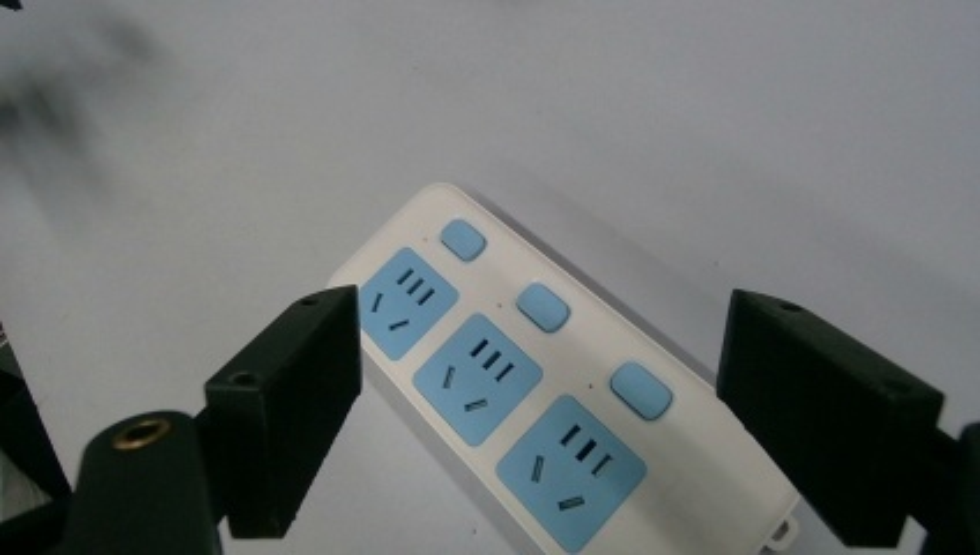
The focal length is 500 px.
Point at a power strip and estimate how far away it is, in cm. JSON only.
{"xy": [590, 433], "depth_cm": 15.3}
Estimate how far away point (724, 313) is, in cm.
18.6
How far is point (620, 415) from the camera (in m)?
0.154
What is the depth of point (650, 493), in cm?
14.3
